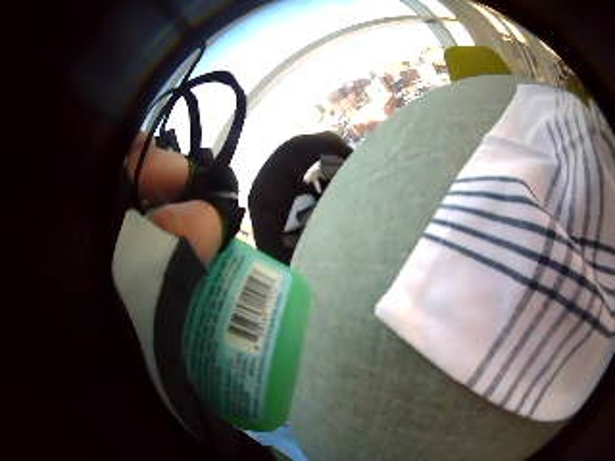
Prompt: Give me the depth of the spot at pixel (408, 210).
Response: 0.126 m

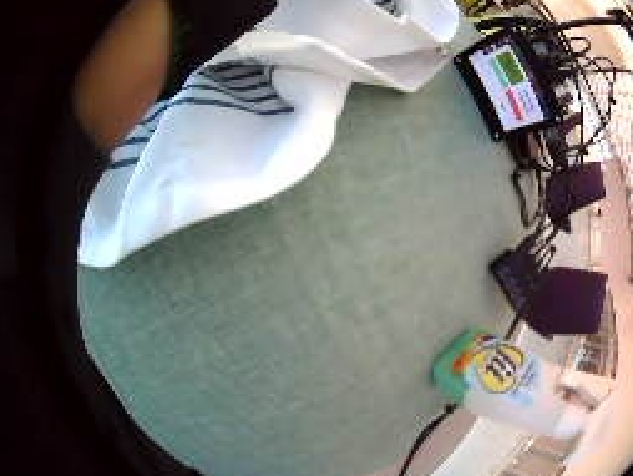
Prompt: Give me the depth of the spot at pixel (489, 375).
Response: 0.106 m

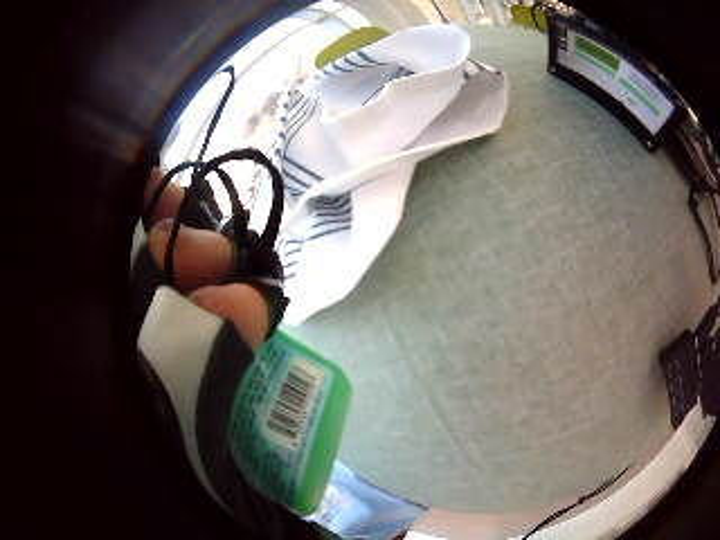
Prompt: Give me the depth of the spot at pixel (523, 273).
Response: 0.100 m

